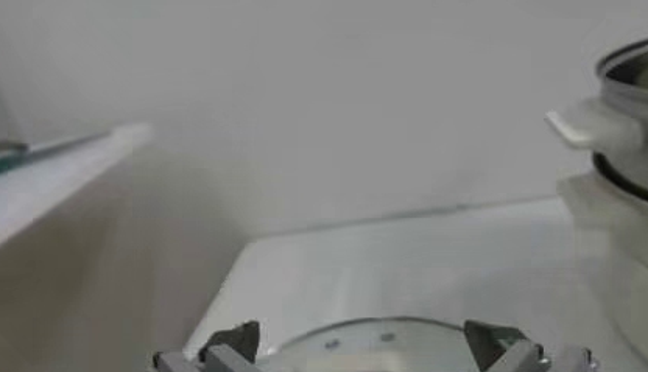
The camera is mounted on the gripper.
Checking the spot at pixel (597,5) against the spot at pixel (52,59), the one with less depth is the spot at pixel (597,5).
The distance from the spot at pixel (388,228) to the spot at pixel (243,189) is 0.22 metres.
Between the spot at pixel (243,189) and the spot at pixel (355,282), the one that comes first in depth is the spot at pixel (355,282).
The estimated distance from the spot at pixel (597,5) to the spot at pixel (52,59) is 0.72 metres.
Seen from the camera, the spot at pixel (598,115) lies at a depth of 0.35 metres.
A straight line from the spot at pixel (598,115) to the spot at pixel (355,282) would be 0.33 metres long.
The spot at pixel (388,228) appears at a camera distance of 0.72 metres.
